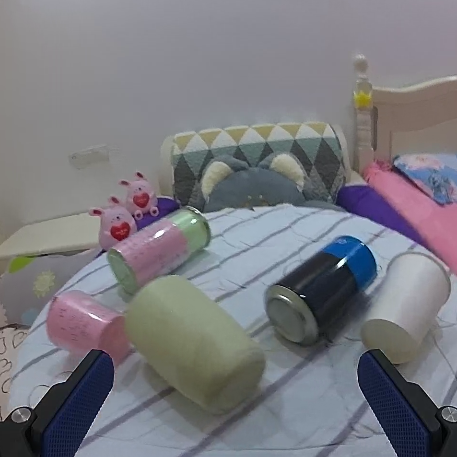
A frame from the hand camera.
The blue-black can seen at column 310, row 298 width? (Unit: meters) 0.058 meters or so.
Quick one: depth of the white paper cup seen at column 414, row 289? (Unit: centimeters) Close to 21.3 centimeters.
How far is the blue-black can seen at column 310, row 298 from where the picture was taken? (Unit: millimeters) It's roughly 241 millimeters from the lens.
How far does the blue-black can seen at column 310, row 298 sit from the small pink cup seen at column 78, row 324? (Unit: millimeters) Straight line: 205 millimeters.
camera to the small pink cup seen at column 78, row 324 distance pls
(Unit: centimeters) Its depth is about 23.6 centimeters.
